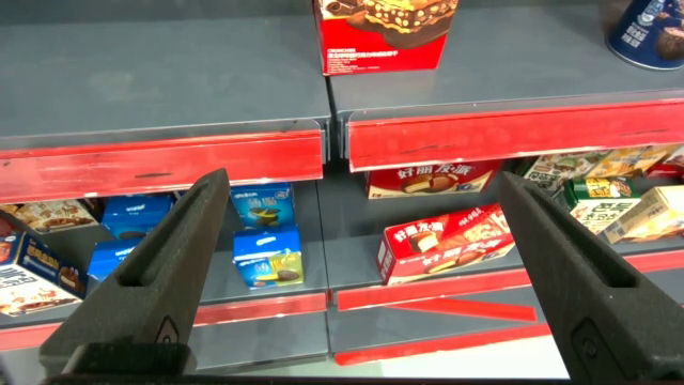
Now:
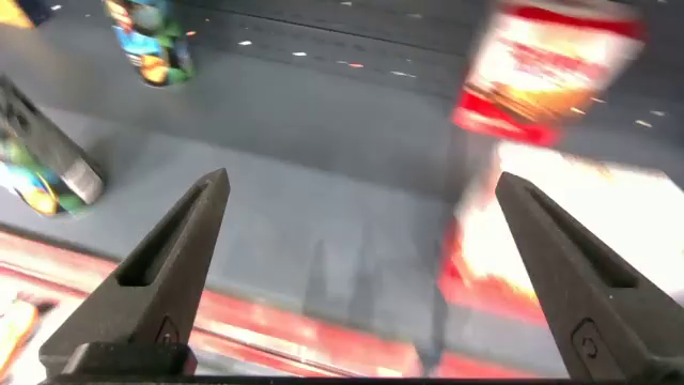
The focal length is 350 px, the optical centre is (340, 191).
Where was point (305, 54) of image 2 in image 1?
out of view
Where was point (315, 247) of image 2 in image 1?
[181, 77]
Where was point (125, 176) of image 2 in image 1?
out of view
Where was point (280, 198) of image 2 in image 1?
[126, 48]
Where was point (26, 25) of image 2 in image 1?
out of view
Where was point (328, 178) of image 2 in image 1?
[179, 19]
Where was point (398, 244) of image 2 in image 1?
[273, 52]
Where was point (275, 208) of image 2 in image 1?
[122, 57]
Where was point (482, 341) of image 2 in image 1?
[381, 100]
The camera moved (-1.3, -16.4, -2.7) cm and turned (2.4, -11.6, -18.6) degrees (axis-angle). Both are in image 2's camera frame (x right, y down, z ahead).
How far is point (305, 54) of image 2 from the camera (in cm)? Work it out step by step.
Match in image 1: out of view, so can't triangulate
Depth by eye ≈ 47.9 cm
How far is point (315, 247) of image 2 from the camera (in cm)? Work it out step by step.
Match in image 1: (181, 77)
Lens distortion: small
Corrected for the turn = (181, 77) rotated by (-2.4, 11.6, 18.6) degrees = (299, 68)
Disparity in y = 68 - 247 = -179 px
Pixels from centre = 68 - 191 = -123 px
Depth = (focal length · move down - pixels from centre · move ahead) / disparity = (350 · (-16.4) - (-123) · (-2.7)) / (-179) = (-5740 - 332.1) / (-179) = -6072.1 / (-179) = 33.9 cm
